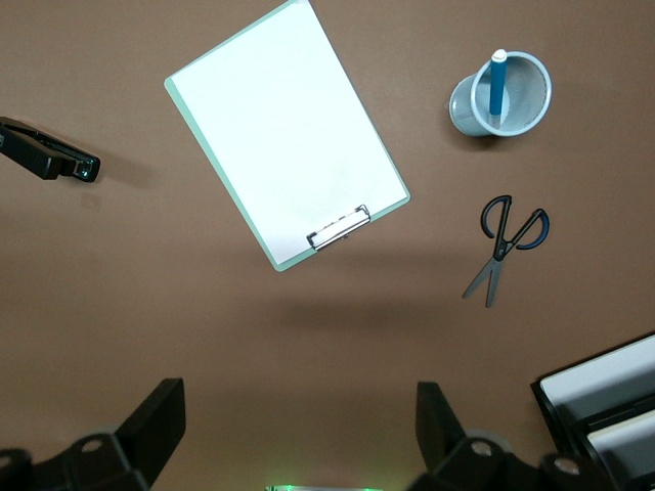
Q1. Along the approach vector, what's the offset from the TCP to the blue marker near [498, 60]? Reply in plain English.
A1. The axial distance from the jaws to the blue marker near [498, 60] is 275 millimetres.

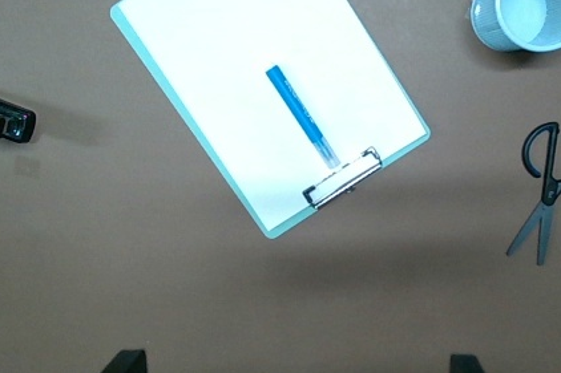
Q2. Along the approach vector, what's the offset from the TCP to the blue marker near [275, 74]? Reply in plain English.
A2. The axial distance from the jaws to the blue marker near [275, 74] is 406 millimetres.

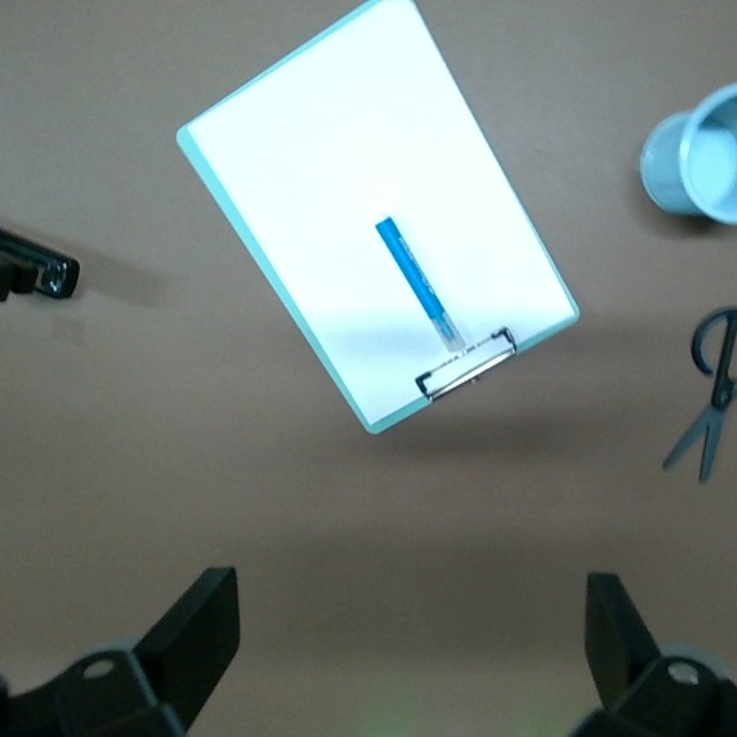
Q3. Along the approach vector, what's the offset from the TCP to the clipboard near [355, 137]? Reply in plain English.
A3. The axial distance from the jaws to the clipboard near [355, 137] is 355 millimetres.

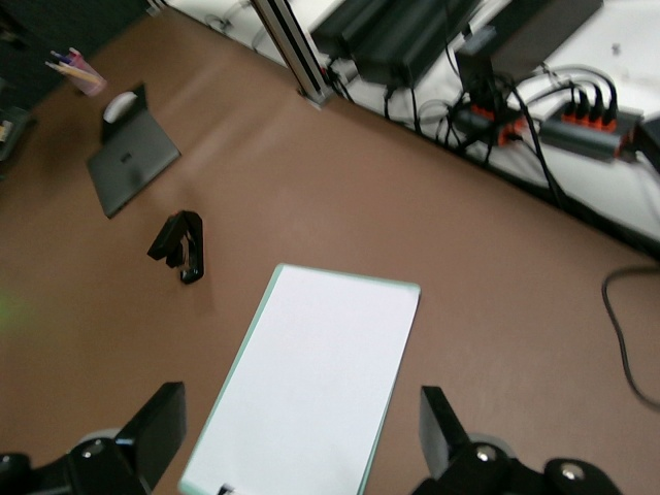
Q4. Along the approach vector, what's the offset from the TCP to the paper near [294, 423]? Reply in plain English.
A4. The axial distance from the jaws to the paper near [294, 423] is 272 millimetres.

